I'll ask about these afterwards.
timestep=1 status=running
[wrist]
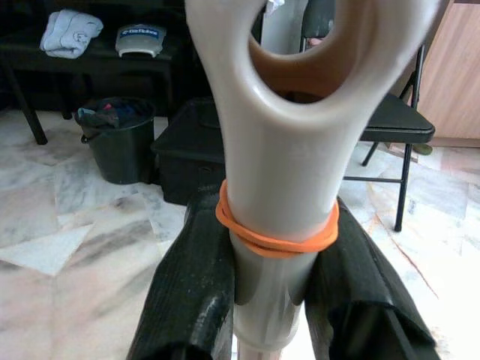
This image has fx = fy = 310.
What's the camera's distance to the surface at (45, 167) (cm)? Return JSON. {"result_cm": 120.2}
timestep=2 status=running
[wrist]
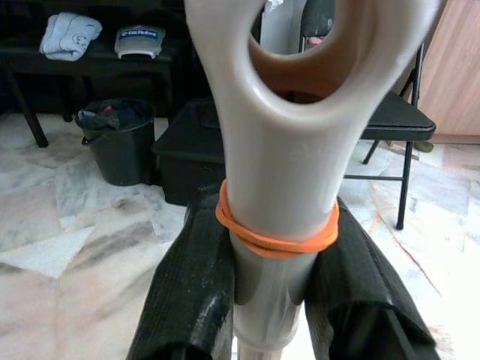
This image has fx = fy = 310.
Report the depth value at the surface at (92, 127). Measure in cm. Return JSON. {"result_cm": 103.1}
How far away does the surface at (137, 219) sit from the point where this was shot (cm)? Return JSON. {"result_cm": 104.0}
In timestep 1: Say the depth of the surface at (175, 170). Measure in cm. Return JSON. {"result_cm": 101.4}
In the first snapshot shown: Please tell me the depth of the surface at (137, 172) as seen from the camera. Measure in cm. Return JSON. {"result_cm": 114.4}
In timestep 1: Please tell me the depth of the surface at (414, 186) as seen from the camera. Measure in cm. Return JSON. {"result_cm": 124.1}
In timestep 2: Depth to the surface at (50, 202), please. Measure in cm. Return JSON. {"result_cm": 107.8}
